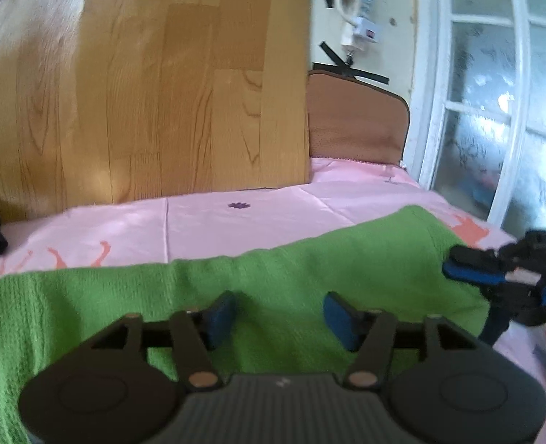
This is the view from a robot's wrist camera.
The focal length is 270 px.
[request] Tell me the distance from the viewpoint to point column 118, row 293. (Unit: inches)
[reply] 5 in
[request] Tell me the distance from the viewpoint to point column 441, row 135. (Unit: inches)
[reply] 24 in
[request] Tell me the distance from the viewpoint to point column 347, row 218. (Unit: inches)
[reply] 15 in
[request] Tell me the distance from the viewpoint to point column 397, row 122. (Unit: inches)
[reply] 25 in
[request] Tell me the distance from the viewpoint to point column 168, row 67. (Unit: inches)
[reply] 15 in
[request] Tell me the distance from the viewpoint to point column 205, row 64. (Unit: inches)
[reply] 15 in
